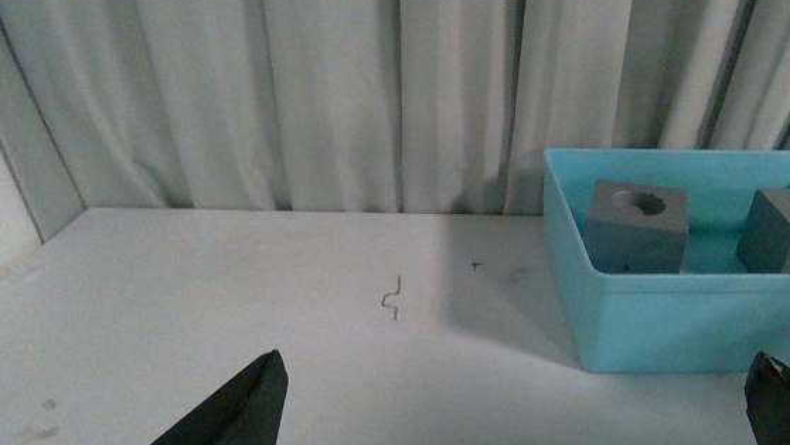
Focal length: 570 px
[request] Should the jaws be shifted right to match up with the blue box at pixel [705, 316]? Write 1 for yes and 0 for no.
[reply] 1
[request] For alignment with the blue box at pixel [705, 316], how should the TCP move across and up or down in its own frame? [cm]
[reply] Right by 18.1 cm; down by 19.1 cm.
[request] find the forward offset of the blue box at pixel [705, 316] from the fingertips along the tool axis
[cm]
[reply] 25.8 cm.
